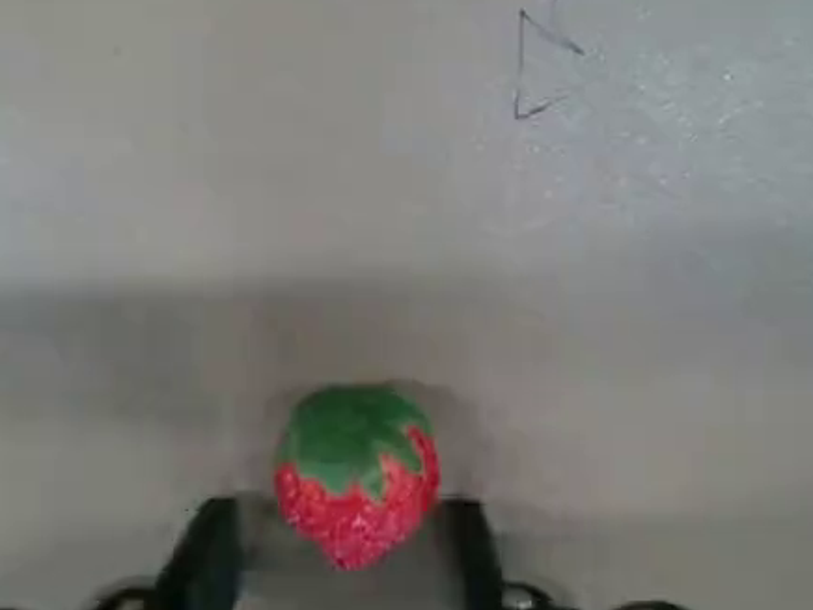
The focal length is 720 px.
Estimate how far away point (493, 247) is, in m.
0.152
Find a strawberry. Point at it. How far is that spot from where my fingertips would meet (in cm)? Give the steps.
Where the fingertips would meet: at (345, 528), depth ≈ 15.6 cm
Strawberry: at (357, 478), depth ≈ 13.2 cm
Forward = object depth − fingertip depth = 13.2 − 15.6 = -2.4 cm
Right of the fingertips ≈ 0.3 cm
Down from the fingertips ≈ -1.7 cm
Distance = √(forward² + right² + down²) = √((-2.4)² + 0.3² + (-1.7)²) = 3.0 cm
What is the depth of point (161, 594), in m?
0.112
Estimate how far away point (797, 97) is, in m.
0.148
